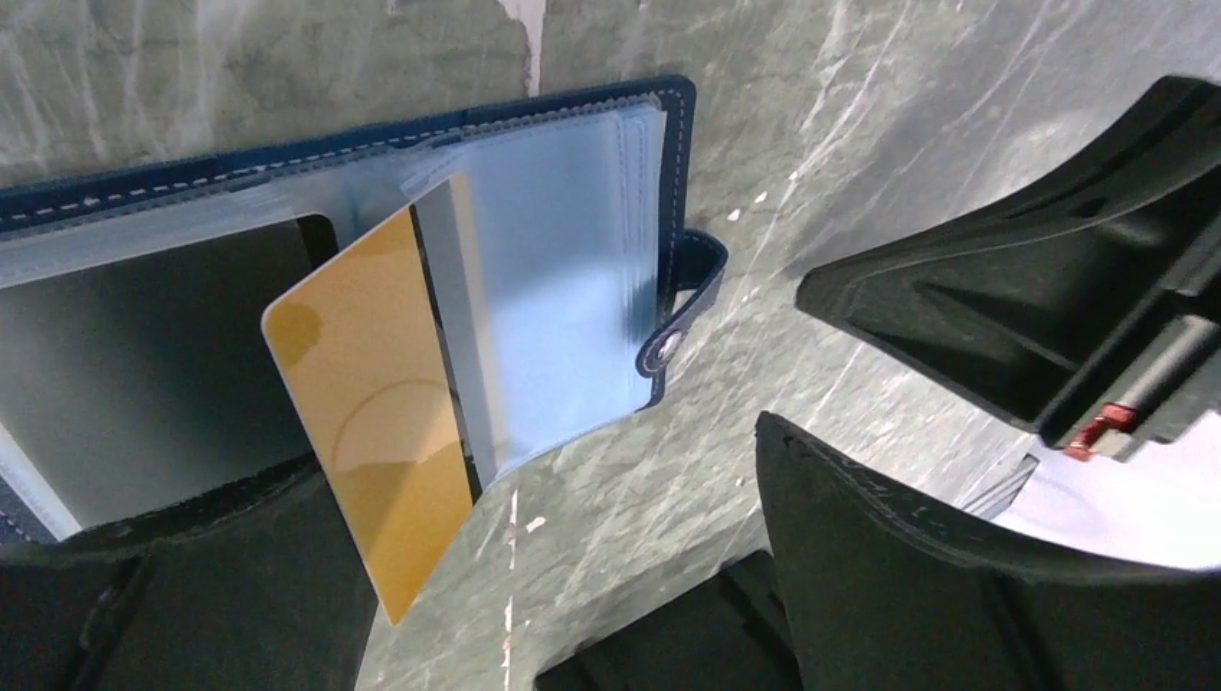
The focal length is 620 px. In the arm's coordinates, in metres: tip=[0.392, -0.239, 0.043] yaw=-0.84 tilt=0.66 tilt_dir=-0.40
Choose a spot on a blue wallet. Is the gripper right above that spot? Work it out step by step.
Blue wallet: at (557, 287)
Where the gripper would land: (534, 371)
Error right in the picture ≈ 0.008 m
Error up in the picture ≈ 0.024 m
Picture right, in the arm's axes = (cos(yaw), sin(yaw)) = (cos(-0.84), sin(-0.84)) = (0.667, -0.745)
Picture up, in the arm's axes = (-sin(yaw), cos(yaw)) = (0.745, 0.667)
Move = error right × picture right + error up × picture up = 0.008 × (0.667, -0.745) + 0.024 × (0.745, 0.667) = (0.023, 0.010) m
New position = tip + move = (0.392, -0.239) + (0.023, 0.010) = (0.415, -0.229) m
Length of the move = √(0.023² + 0.010²) = 0.025 m
Lined up (within 0.02 m)? 0.025 ≥ 0.02, so no
